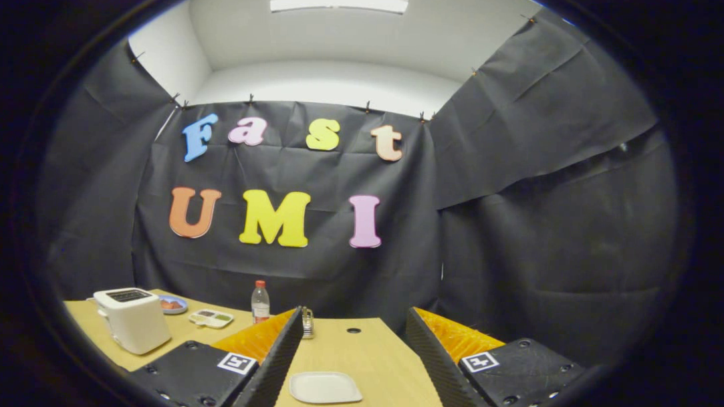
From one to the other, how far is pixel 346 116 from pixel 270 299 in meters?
1.324

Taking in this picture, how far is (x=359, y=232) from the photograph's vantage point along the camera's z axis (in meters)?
1.108

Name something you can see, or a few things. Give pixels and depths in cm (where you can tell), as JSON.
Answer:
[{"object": "bare-looking pale square plate", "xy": [325, 386]}, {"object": "wooden counter", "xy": [389, 371], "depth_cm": 36.9}]

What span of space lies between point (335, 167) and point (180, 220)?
97.4cm

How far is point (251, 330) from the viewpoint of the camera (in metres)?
0.093

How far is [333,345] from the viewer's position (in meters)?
0.533

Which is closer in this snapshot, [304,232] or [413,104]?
[304,232]

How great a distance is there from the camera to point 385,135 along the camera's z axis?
1.312 m

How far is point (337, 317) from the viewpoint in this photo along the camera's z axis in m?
0.967

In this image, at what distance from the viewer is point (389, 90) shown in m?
1.685

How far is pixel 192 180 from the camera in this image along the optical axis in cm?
94.9

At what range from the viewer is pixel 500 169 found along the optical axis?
0.766 meters

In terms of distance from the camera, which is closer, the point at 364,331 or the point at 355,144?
the point at 364,331

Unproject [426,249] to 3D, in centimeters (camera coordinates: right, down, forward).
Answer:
(35.2, 28.3, 110.6)

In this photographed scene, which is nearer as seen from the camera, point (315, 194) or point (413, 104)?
point (315, 194)

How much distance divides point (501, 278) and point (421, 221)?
579mm

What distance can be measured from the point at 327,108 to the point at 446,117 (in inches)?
30.64

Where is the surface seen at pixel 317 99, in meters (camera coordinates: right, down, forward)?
(-0.312, -0.846, 1.325)
